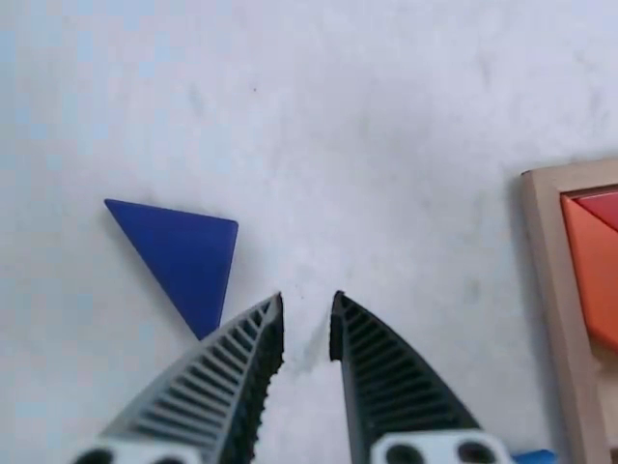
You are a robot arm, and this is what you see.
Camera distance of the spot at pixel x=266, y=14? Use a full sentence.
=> The range from the camera to the spot at pixel x=266, y=14 is 16.2 cm.
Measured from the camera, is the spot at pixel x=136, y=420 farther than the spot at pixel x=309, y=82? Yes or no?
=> No.
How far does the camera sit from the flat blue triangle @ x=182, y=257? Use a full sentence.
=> The flat blue triangle @ x=182, y=257 lies at roughly 14.7 cm from the camera.
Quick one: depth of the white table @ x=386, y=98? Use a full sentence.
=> The z-distance from the camera to the white table @ x=386, y=98 is 16.2 cm.
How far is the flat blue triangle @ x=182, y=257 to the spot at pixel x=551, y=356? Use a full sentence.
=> A string stretched from the flat blue triangle @ x=182, y=257 to the spot at pixel x=551, y=356 would measure 13.5 cm.
